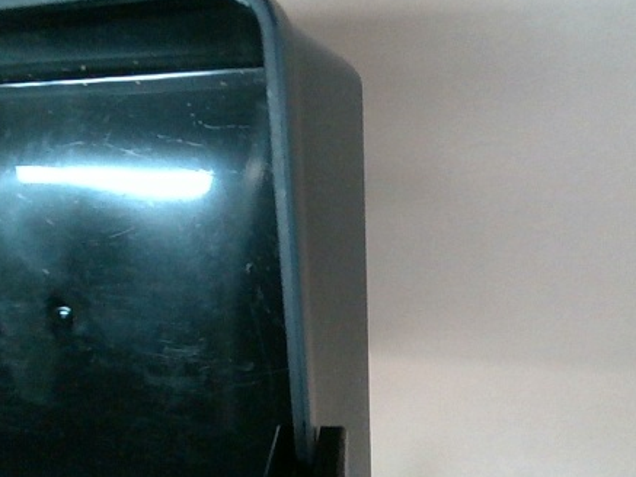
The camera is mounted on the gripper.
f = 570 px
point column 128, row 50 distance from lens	18 centimeters.
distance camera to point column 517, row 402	47 centimeters.
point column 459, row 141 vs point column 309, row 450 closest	Point column 309, row 450.
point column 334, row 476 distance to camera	13 centimeters.
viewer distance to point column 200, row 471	26 centimeters.
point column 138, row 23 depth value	14 centimeters.
